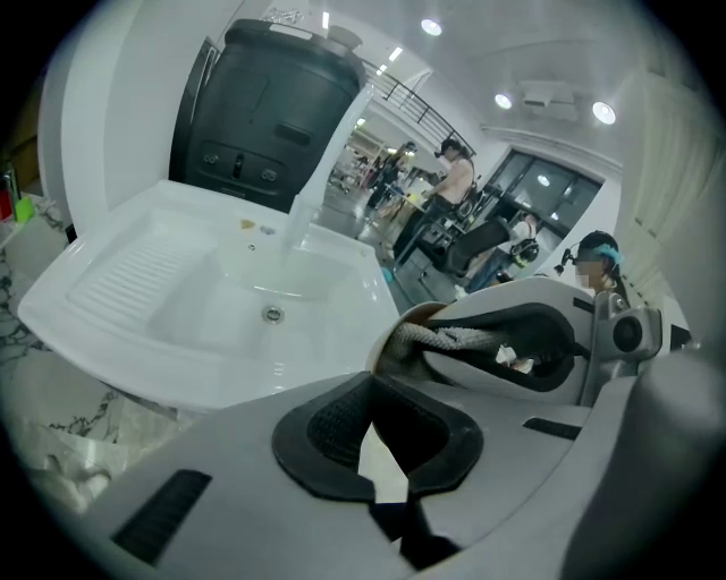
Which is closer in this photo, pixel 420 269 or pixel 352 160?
pixel 420 269

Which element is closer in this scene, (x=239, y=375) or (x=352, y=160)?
(x=239, y=375)

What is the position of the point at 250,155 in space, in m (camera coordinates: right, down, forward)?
(-0.387, -0.436, 0.419)

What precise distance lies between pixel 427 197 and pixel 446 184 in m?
0.227

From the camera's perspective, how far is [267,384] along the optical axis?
301mm

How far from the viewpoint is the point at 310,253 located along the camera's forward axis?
0.430 metres

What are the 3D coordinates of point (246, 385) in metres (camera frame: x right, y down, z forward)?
(-0.243, 0.198, 0.277)

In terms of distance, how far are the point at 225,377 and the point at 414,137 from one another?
559.4 centimetres

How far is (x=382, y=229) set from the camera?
2659 millimetres

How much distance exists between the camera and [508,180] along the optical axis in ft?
11.315

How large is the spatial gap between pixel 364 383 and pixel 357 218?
8.937ft

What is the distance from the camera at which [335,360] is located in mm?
403

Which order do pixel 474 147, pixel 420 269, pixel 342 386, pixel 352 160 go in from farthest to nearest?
pixel 474 147 → pixel 352 160 → pixel 420 269 → pixel 342 386

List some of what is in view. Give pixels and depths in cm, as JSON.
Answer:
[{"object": "cloth", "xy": [453, 335], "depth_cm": 8.6}]

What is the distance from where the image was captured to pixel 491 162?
3715 mm

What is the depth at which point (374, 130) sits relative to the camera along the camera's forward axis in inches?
135.06

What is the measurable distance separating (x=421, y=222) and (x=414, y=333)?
1727 millimetres

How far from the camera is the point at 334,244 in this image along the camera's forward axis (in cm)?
49.4
